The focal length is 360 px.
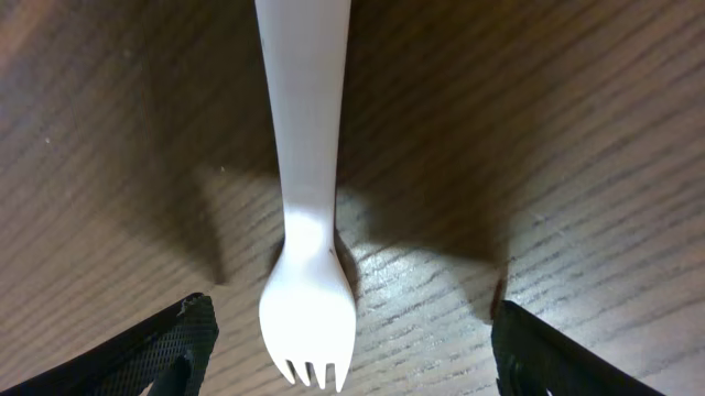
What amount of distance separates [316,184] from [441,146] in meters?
0.03

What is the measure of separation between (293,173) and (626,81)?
0.239 ft

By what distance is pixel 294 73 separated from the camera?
0.246ft

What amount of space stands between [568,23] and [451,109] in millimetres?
27

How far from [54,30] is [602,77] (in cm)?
11.9

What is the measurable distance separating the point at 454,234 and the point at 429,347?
39 millimetres

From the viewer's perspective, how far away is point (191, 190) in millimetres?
93

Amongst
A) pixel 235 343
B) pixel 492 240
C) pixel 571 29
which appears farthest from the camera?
pixel 235 343

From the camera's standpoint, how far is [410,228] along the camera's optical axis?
9.0 cm

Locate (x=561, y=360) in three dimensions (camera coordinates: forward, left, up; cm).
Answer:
(6.5, -3.9, -3.0)

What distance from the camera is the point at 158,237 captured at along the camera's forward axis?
0.331 ft

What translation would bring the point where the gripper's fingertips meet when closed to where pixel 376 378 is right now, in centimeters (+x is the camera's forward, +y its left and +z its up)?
(1.9, -0.9, -2.4)

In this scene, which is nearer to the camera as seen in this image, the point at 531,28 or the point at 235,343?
the point at 531,28

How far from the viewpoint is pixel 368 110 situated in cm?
8.0

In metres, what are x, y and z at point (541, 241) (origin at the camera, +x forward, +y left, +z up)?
(0.088, -0.047, -0.011)

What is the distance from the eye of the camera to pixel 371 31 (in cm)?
7.3

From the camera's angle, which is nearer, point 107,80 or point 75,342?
point 107,80

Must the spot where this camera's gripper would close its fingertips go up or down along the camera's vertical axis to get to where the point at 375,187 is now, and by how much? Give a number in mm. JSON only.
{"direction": "up", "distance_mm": 37}

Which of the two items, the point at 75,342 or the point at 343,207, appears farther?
the point at 75,342

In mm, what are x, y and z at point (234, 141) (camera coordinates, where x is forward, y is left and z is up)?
(86, 28, 13)

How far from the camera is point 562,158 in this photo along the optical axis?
0.259 ft

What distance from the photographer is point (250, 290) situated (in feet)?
0.34

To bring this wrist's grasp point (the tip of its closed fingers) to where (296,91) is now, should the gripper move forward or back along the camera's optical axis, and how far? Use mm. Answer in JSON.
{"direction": "back", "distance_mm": 18}

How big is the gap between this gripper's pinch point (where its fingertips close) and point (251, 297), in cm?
3.1

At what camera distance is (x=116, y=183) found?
0.10 m

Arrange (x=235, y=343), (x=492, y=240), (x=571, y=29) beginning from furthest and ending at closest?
(x=235, y=343) → (x=492, y=240) → (x=571, y=29)
